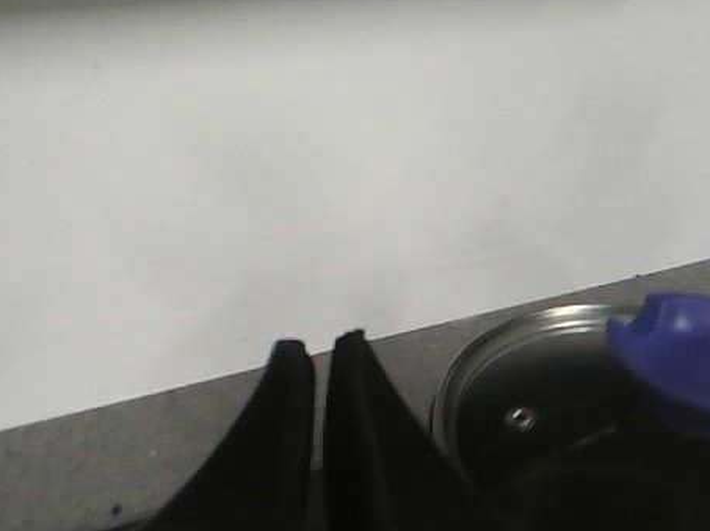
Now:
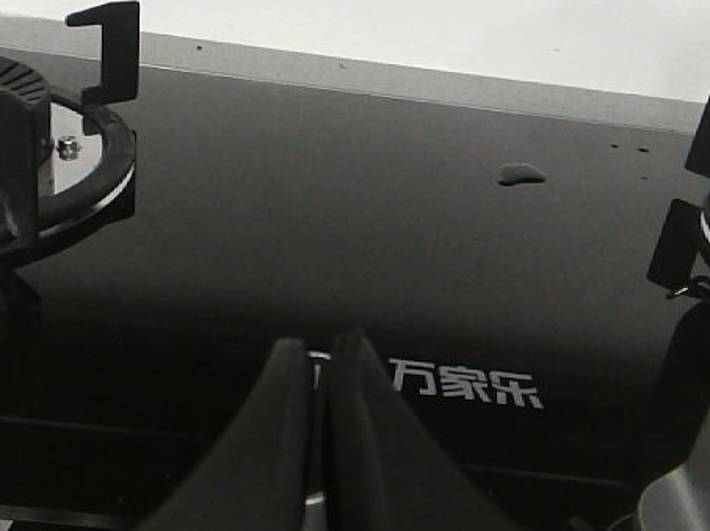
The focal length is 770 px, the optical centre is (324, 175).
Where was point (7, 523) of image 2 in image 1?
out of view
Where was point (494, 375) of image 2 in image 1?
out of view
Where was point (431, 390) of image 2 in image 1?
out of view
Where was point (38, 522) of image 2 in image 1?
out of view
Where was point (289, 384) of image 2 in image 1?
on the gripper
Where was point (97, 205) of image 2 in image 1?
out of view
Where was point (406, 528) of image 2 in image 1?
on the gripper
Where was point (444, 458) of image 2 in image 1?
on the gripper
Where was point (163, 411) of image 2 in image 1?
out of view
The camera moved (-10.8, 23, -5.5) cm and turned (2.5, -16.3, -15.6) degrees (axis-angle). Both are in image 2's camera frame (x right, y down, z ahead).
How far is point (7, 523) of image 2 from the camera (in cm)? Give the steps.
In image 1: out of view, so can't triangulate
Depth ≈ 17.8 cm
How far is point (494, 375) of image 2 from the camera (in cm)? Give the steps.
In image 1: out of view, so can't triangulate
Depth ≈ 24.7 cm
